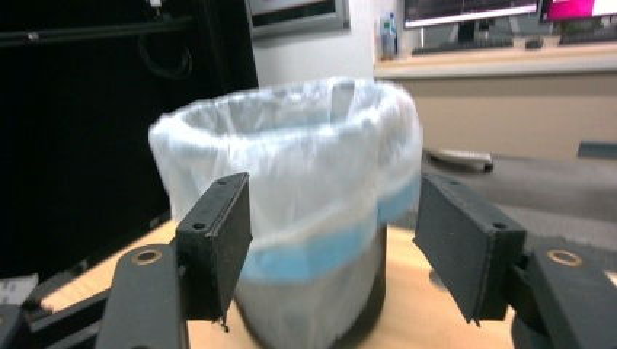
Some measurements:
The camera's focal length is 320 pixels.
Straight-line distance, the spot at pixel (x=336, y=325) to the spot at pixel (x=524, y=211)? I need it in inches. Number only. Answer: 60.4
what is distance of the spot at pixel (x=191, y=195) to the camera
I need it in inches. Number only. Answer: 9.9
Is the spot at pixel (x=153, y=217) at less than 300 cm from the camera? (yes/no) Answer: yes
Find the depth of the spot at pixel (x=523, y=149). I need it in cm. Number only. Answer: 130.4
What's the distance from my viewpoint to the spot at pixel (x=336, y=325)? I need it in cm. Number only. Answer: 33.7
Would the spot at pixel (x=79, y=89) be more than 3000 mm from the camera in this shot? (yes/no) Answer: no
